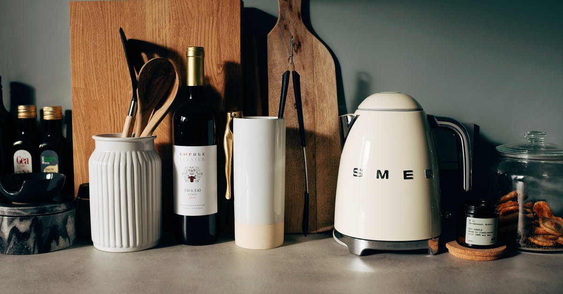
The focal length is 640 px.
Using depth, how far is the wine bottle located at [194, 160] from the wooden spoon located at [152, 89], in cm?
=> Roughly 13.8 cm
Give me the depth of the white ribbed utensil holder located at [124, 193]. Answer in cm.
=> Roughly 93.8 cm
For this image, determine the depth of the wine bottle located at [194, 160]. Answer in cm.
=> Roughly 96.0 cm
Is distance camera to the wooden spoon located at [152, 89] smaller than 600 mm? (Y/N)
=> N
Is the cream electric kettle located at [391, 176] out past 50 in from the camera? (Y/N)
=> N
